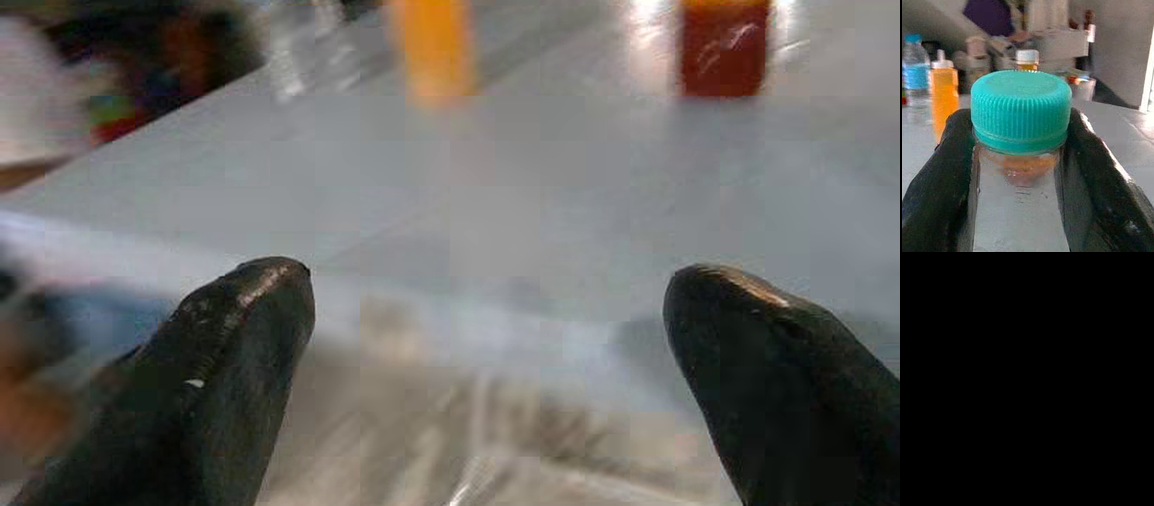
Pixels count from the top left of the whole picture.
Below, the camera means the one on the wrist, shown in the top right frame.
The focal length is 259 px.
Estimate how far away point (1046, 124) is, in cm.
6.7
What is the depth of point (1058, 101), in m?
0.066
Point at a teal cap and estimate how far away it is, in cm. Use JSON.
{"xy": [1021, 109], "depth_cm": 6.4}
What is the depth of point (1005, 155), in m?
0.070
